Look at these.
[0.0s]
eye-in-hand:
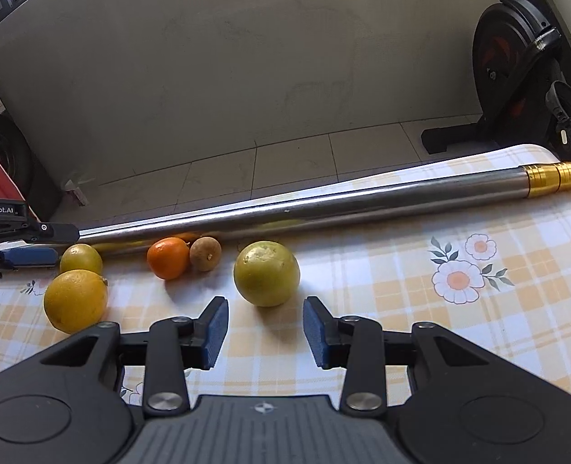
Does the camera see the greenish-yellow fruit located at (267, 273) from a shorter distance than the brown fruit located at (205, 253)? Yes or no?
Yes.
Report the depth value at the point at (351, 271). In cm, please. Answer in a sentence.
That's 25.2 cm.
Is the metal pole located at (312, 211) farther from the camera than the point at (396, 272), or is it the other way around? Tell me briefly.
Looks like the metal pole located at (312, 211).
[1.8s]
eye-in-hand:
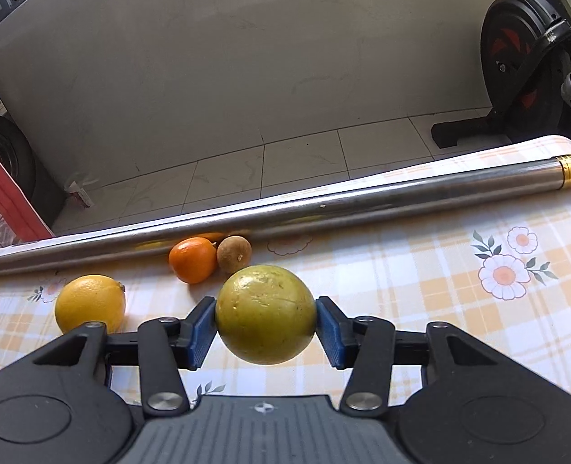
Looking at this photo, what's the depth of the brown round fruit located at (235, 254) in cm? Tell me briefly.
Roughly 25.3 cm.
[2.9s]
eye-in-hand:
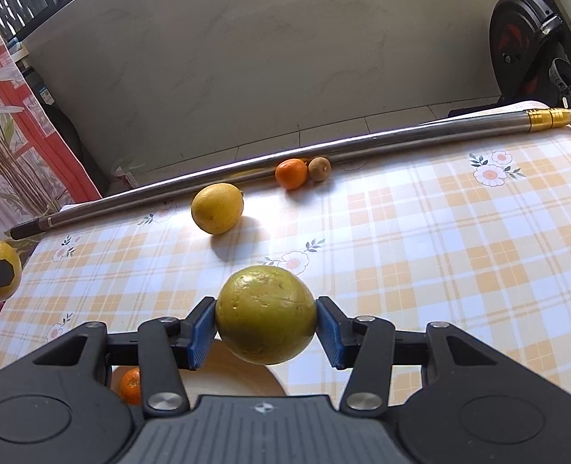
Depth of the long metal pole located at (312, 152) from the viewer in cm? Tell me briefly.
Close to 41.4 cm.
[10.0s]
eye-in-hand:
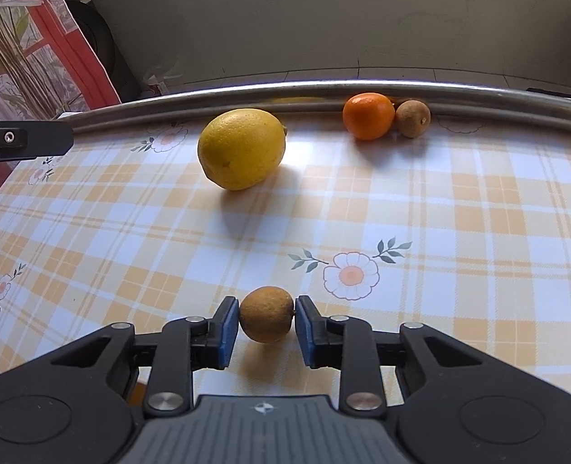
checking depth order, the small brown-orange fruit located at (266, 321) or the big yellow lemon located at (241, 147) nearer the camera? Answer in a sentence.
It's the small brown-orange fruit.
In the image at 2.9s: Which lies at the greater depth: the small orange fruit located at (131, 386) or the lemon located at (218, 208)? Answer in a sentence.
That's the lemon.
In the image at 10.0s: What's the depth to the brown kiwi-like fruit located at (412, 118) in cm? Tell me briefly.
Close to 22.1 cm.
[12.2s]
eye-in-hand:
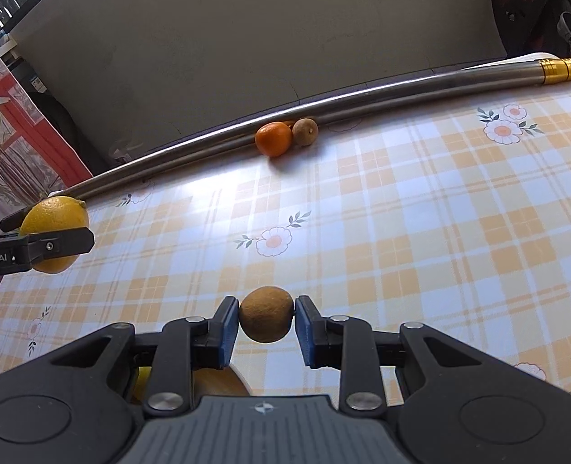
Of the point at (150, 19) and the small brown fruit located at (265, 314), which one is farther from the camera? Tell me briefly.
Probably the point at (150, 19).
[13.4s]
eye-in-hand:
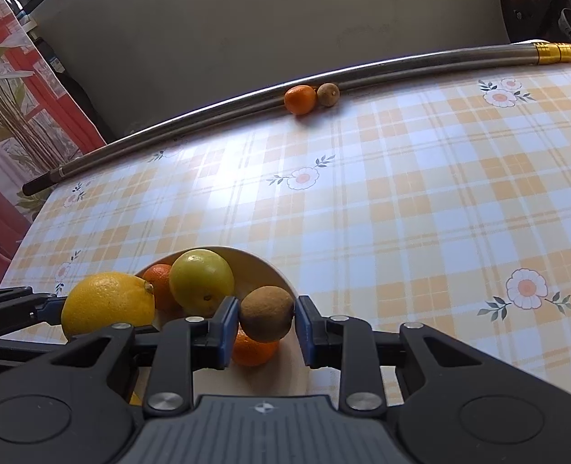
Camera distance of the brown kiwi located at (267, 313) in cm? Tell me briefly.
Around 13.4 cm.
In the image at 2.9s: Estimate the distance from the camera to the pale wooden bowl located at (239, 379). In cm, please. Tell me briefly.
Around 24.9 cm.
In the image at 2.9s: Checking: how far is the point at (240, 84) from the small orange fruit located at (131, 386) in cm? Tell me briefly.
Estimated: 132.8 cm.
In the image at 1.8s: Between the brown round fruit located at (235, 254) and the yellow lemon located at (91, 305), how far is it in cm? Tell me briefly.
11.9 cm or so.
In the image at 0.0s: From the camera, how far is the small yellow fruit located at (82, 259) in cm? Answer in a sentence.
It's about 28.0 cm away.
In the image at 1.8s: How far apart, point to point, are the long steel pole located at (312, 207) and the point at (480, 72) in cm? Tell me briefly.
Just about 124.6 cm.
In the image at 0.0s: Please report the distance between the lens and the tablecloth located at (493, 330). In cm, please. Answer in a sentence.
The camera is 18.8 cm from the tablecloth located at (493, 330).
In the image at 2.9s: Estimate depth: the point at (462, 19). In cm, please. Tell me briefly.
About 102.3 cm.
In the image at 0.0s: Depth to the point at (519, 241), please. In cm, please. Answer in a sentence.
It's about 22.7 cm away.
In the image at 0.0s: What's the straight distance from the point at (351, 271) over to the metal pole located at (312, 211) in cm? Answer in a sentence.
My estimate is 6.2 cm.
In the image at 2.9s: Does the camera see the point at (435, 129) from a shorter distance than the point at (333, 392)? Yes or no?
No.
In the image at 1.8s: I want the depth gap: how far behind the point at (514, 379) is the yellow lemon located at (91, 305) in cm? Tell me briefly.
Something like 16.3 cm.
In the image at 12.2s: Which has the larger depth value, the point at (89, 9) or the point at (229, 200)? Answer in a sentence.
The farther one is the point at (89, 9).
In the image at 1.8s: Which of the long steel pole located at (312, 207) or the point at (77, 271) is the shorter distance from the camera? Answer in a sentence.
The closer one is the long steel pole located at (312, 207).
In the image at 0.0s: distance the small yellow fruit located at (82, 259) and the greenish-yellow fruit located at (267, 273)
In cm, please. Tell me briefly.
Estimated: 18.8 cm.
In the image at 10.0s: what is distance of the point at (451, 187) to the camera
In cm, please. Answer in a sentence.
The point at (451, 187) sits about 20.3 cm away.
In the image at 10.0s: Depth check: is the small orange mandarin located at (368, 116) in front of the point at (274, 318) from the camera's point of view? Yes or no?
No.
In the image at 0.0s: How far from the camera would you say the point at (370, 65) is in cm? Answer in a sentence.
That's 110.0 cm.
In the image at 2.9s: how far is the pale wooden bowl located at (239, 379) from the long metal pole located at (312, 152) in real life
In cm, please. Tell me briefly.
Roughly 28.0 cm in a straight line.
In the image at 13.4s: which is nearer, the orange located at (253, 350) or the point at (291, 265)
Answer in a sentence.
The orange located at (253, 350) is closest.
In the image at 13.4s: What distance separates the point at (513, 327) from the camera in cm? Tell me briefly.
Roughly 16.9 cm from the viewpoint.
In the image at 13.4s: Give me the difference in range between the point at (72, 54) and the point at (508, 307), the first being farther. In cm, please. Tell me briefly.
Estimated 108.6 cm.
